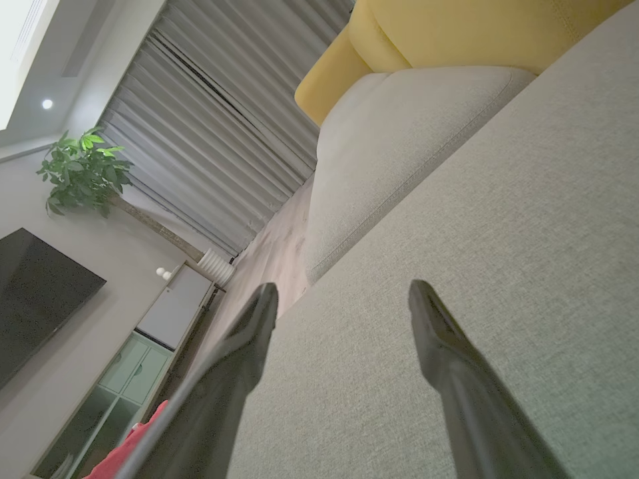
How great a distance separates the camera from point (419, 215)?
351 millimetres

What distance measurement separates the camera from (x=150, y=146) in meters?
3.826

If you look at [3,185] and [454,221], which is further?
[3,185]

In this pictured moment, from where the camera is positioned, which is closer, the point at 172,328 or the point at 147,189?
the point at 172,328

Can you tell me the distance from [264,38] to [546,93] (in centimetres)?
359.5

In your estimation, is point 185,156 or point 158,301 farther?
point 185,156

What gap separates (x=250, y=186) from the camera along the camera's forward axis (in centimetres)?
395.9

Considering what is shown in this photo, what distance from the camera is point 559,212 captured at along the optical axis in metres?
0.204

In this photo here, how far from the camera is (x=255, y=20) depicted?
3287mm

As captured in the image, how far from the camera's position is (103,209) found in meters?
3.424

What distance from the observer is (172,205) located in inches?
161.01

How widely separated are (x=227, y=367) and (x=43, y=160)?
12.800ft

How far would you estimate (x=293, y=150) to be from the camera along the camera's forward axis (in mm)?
3775

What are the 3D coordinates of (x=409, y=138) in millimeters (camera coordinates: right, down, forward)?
(171, -191, 626)

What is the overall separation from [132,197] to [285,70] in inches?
86.94

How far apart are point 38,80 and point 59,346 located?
237.0cm

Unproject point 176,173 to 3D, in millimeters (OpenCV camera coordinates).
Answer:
(-1643, -749, 3939)

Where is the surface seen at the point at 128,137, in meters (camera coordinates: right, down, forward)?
(-2.106, -1.121, 3.795)

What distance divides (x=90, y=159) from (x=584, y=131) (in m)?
3.678

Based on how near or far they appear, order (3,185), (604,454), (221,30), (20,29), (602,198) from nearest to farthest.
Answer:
1. (604,454)
2. (602,198)
3. (20,29)
4. (3,185)
5. (221,30)

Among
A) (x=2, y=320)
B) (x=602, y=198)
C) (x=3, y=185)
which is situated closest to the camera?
(x=602, y=198)

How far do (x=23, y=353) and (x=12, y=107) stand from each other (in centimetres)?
223.2

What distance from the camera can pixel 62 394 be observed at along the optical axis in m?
2.054
